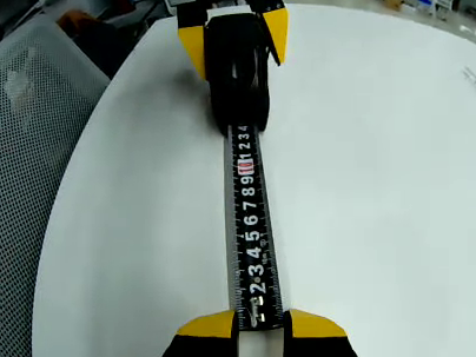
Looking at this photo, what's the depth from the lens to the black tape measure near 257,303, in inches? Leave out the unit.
4.5

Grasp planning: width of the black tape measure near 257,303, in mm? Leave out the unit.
25

